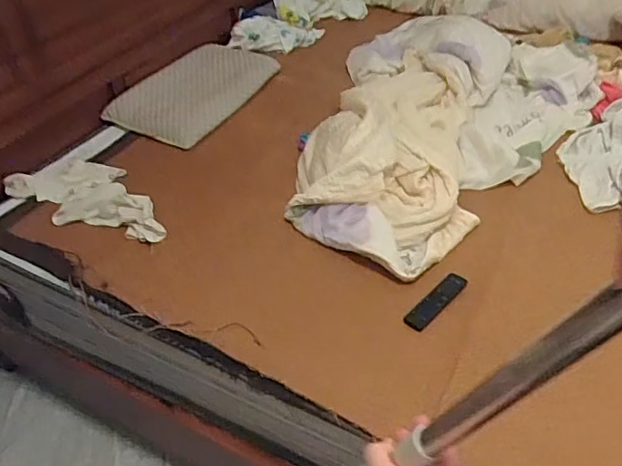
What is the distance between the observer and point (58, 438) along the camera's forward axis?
49.65 inches

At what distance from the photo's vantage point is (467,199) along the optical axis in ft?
3.779

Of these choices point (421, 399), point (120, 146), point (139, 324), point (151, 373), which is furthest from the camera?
point (120, 146)

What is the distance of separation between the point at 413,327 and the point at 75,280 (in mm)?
611

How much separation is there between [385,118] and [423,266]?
388 mm

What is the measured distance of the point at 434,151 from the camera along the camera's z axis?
122.0 cm

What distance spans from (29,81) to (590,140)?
1.248 metres

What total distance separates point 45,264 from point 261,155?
1.707ft

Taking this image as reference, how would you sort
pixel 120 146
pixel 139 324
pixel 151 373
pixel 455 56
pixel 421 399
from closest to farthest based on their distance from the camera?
pixel 421 399 → pixel 139 324 → pixel 151 373 → pixel 120 146 → pixel 455 56

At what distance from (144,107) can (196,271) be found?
63.4cm

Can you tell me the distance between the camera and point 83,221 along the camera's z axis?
1134mm

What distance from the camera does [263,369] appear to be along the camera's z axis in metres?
0.868

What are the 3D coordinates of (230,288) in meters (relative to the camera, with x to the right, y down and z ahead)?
(-0.146, 0.102, 1.003)

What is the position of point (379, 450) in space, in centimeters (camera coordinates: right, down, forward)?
(5.4, 17.0, 43.1)

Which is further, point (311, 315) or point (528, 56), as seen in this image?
point (528, 56)

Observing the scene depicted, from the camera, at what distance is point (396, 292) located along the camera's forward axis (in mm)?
984

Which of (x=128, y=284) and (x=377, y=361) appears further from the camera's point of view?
(x=128, y=284)

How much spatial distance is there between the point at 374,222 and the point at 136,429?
0.651 meters

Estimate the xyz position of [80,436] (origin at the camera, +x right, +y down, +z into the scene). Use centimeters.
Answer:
(-53.2, 46.9, 126.7)

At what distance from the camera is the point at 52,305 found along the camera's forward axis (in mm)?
1084

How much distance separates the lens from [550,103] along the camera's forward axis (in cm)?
139.8

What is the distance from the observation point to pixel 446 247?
1075 millimetres

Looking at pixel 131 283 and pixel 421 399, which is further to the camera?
pixel 131 283
